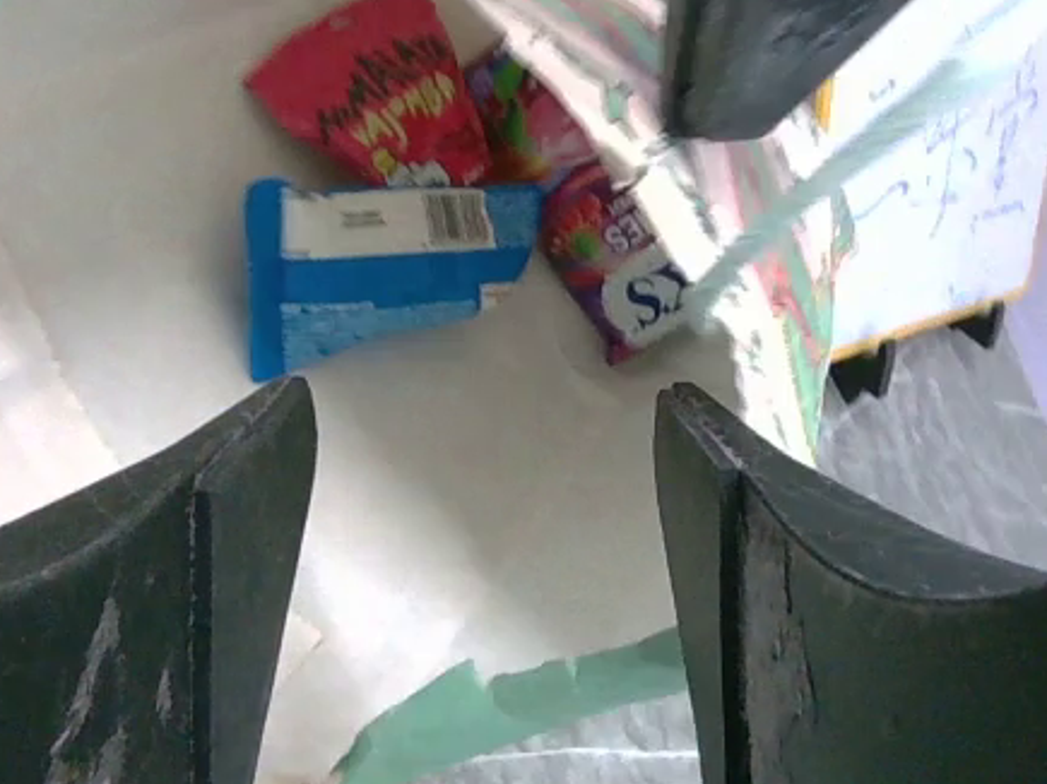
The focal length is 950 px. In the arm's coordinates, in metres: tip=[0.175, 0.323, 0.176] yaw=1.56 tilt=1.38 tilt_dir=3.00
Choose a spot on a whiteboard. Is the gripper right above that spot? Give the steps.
Whiteboard: pixel (944, 212)
Spot straight below the gripper: (168, 553)
Error right in the image: about 0.374 m
Error up in the image: about 0.218 m
Image right, in the arm's axes = (cos(yaw), sin(yaw)) = (cos(1.56), sin(1.56)) = (0.011, 1.000)
Image up, in the arm's axes = (-sin(yaw), cos(yaw)) = (-1.000, 0.011)
Move = error right * image right + error up * image up = 0.374 * (0.011, 1.000) + 0.218 * (-1.000, 0.011) = (-0.214, 0.376) m
Goal = tip + move = (0.175, 0.323) + (-0.214, 0.376) = (-0.039, 0.699) m
Distance to move = sqrt((-0.214)^2 + 0.376^2) = 0.433 m
Lined up (within 0.02 m)? 0.433 >= 0.02, so no
